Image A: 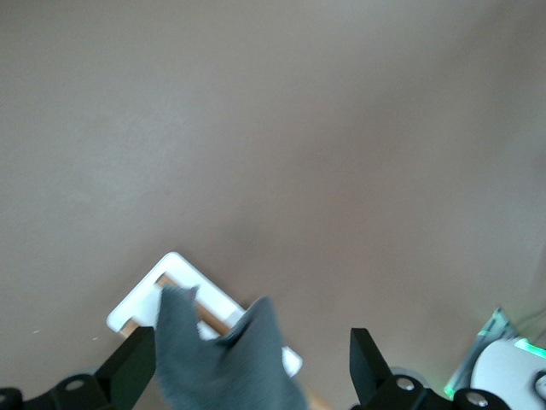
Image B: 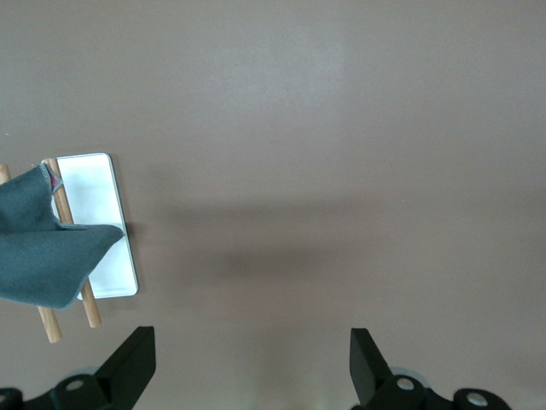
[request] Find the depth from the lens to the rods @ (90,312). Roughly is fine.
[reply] 464 millimetres
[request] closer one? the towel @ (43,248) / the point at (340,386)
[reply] the towel @ (43,248)
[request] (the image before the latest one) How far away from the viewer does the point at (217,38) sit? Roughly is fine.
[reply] 433 millimetres
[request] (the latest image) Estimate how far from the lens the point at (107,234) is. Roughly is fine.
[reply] 440 millimetres
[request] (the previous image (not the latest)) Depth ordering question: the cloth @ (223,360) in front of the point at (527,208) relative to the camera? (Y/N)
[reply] Y
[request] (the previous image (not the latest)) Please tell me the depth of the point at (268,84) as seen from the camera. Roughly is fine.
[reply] 459 millimetres
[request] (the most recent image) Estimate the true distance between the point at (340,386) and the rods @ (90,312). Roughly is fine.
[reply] 455 millimetres
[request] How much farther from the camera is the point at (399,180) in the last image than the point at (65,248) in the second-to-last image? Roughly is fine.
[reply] 166 millimetres
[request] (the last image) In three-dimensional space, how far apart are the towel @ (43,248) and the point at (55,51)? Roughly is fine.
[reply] 298 millimetres
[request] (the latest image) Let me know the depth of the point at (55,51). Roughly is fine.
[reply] 474 millimetres
